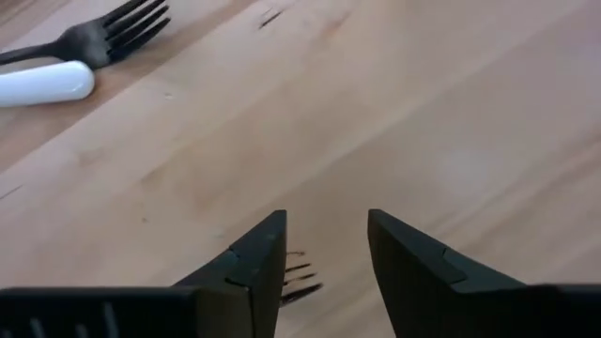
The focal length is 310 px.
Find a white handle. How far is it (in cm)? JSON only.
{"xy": [42, 83], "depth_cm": 14.7}
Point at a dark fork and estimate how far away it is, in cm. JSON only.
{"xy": [103, 34], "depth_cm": 15.2}
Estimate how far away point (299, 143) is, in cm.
14.2
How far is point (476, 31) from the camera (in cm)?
13.8
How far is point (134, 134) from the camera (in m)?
0.149
